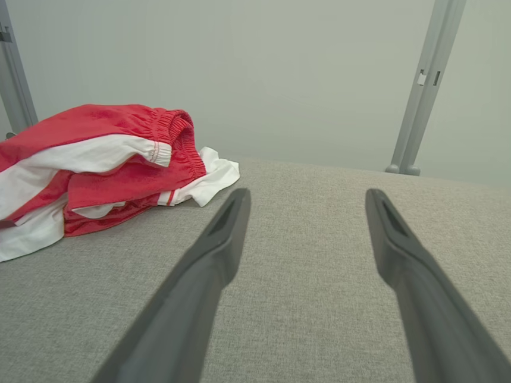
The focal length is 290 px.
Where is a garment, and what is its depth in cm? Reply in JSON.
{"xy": [106, 154], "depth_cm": 24.6}
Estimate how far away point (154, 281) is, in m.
0.233
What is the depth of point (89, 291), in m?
0.220
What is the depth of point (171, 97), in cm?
68.8
